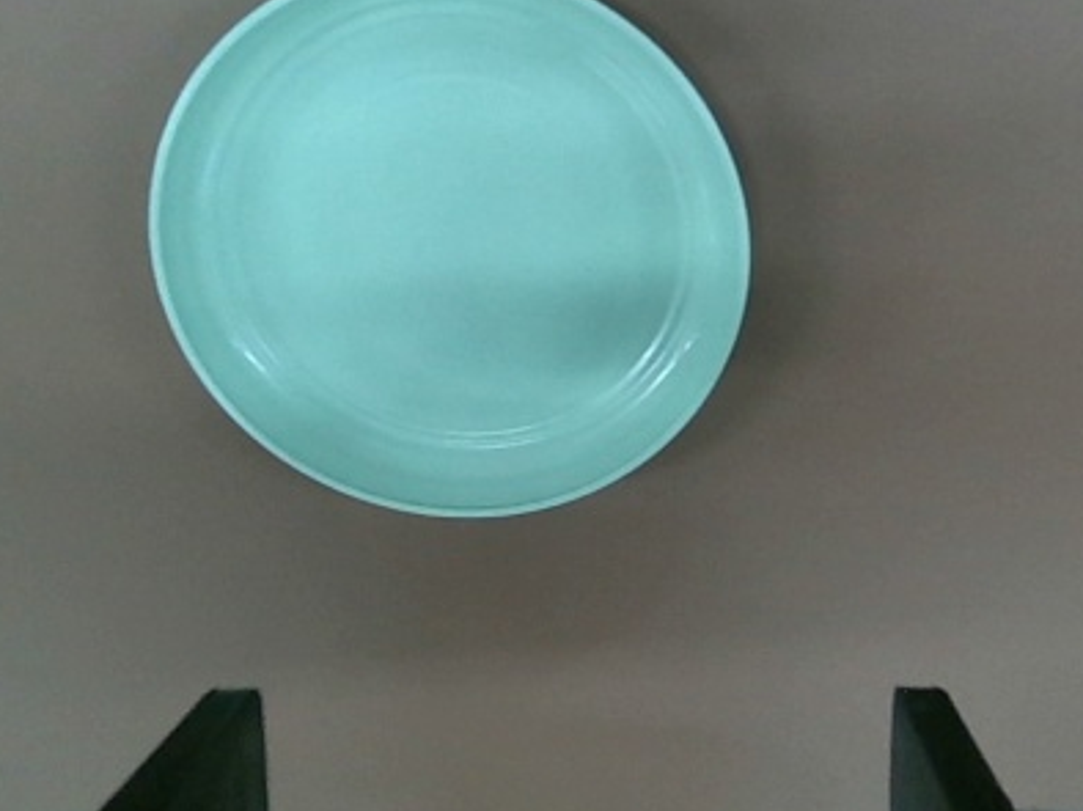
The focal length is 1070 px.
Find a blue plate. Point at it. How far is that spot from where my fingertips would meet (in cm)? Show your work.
Where the fingertips would meet: at (582, 711), depth ≈ 16.4 cm
Blue plate: at (454, 240), depth ≈ 37.4 cm
Ahead = object depth − fingertip depth = 37.4 − 16.4 = 21.0 cm
Right of the fingertips ≈ -5.8 cm
Down from the fingertips ≈ -8.6 cm
Distance = √(ahead² + right² + down²) = √(21.0² + (-5.8)² + (-8.6)²) = 23.4 cm
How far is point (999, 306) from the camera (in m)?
0.39
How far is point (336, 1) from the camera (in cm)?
32.8
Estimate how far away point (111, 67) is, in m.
0.35
